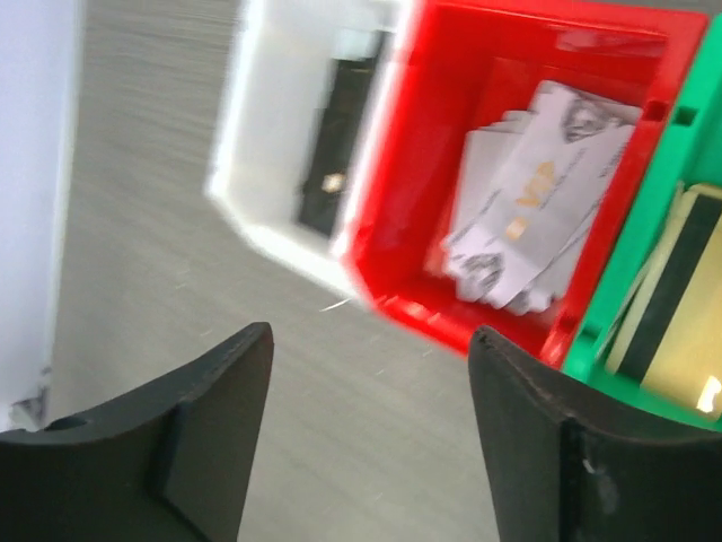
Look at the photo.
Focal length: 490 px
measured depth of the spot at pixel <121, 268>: 55 cm
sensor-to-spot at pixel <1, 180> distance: 62 cm
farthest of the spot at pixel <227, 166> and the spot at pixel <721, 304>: The spot at pixel <227, 166>
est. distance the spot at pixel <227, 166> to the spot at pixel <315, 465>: 25 cm
